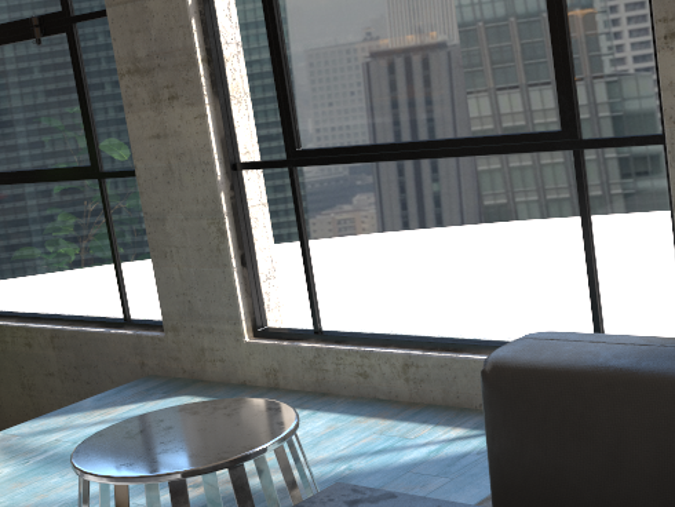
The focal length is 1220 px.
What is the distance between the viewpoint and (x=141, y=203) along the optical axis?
15.6 feet

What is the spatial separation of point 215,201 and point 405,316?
0.87 meters

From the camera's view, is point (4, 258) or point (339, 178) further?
point (4, 258)

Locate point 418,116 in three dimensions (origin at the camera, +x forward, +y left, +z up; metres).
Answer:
(3.84, -0.25, 0.43)

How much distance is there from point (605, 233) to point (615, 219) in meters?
0.05

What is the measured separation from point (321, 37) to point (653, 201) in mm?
1285

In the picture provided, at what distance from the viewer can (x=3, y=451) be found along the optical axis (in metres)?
4.20

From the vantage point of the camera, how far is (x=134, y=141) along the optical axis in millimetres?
4694

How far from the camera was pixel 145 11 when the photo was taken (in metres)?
4.49

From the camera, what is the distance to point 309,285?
433cm

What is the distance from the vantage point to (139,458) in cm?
231

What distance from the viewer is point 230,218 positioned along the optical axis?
14.7ft

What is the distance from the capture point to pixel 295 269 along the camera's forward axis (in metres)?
4.37

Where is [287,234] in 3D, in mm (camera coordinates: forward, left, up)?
(4355, 178, 66)

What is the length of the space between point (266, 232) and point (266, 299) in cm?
26

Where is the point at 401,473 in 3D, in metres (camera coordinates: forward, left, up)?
(3.39, -0.18, -0.61)

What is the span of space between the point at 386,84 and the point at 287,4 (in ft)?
1.59

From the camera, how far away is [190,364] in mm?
4771

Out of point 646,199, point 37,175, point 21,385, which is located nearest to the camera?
point 646,199

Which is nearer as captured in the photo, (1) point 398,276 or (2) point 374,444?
(2) point 374,444

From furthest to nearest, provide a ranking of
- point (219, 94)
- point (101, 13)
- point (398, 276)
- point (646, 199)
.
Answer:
1. point (101, 13)
2. point (219, 94)
3. point (398, 276)
4. point (646, 199)

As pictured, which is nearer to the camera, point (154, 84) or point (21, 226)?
point (154, 84)

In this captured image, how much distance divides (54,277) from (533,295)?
2492mm
